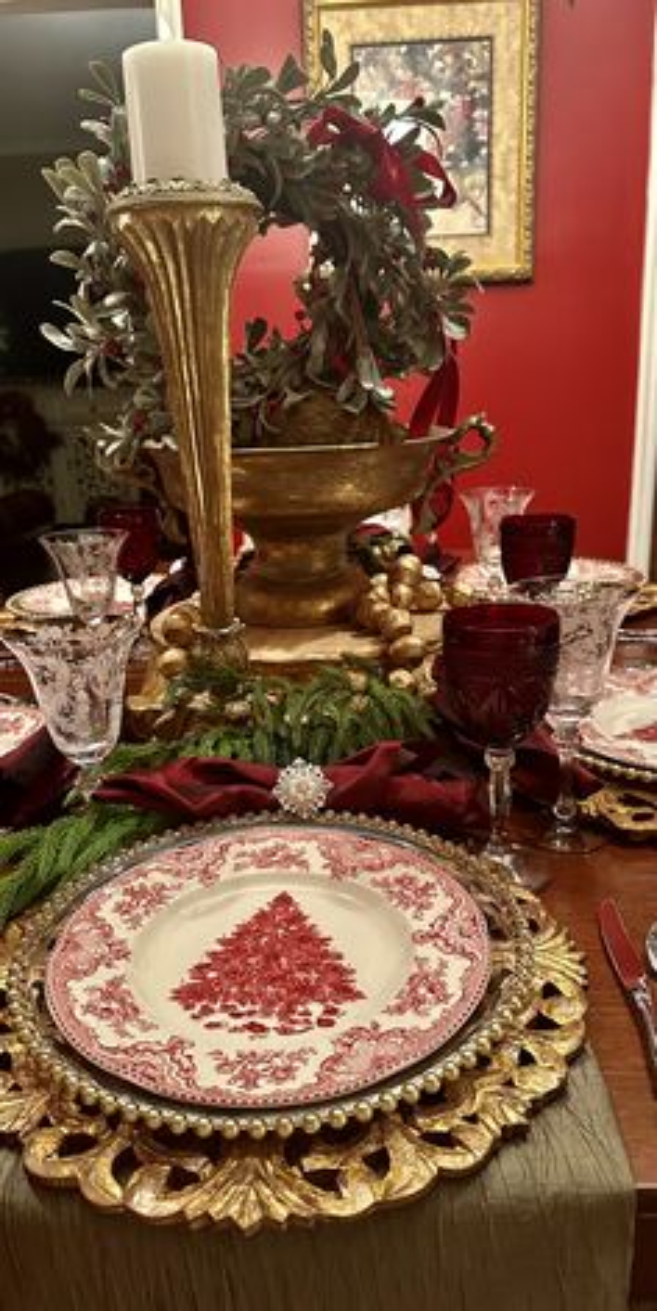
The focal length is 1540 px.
I'm about to grab the white candle at (173, 112). How wide is it (millimeters)? Leave out the unit.
71

Which of the red and white transferware plate at (268, 964) and the white candle at (173, 112) is at the greater distance from the camera?
white candle

how long is the white candle at (173, 112) actually, not in the image
[millimeters] Leave out the unit.
105

